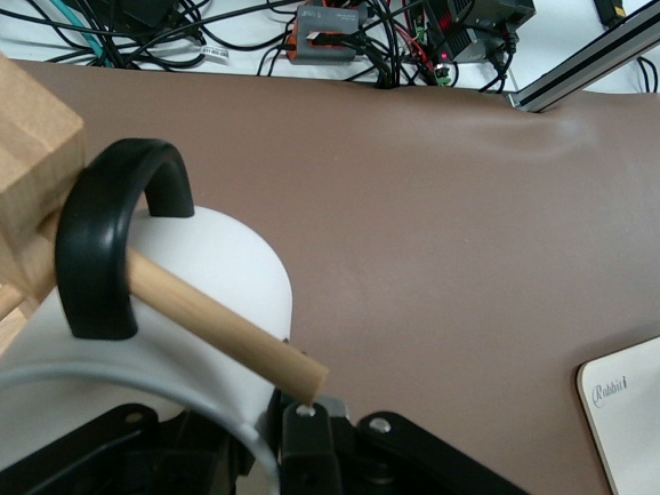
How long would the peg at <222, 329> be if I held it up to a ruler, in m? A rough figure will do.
At full length, the peg at <222, 329> measures close to 0.05 m.
